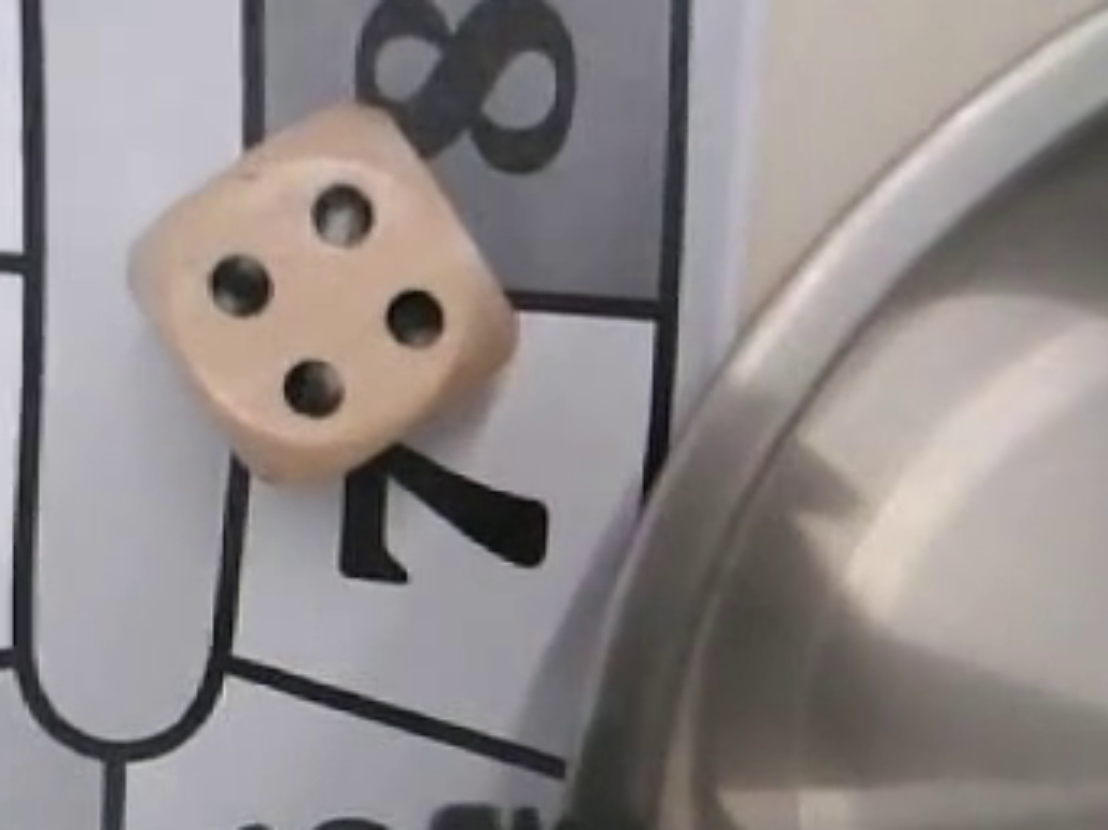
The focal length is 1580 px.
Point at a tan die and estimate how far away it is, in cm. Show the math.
Position in the image: (318, 289)
Edge pixels: (238, 163), (409, 429)
Size in the image = √((409 - 238)² + (429 - 163)²) = 316 px
True size ≈ 2.8 cm
Distance = focal length · true size / size in the image = 1580 · 2.8 / 316 = 14.0 cm
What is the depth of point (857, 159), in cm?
17.6
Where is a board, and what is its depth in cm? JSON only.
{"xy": [30, 741], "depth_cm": 17.8}
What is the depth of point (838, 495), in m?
0.18
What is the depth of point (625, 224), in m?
0.17
